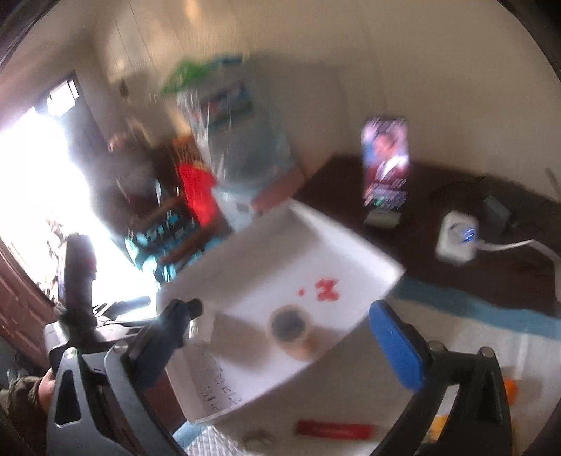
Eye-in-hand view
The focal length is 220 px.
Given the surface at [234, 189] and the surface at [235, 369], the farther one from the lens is the surface at [234, 189].
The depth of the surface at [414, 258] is 26.7 centimeters.
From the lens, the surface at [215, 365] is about 24.5 centimeters away.
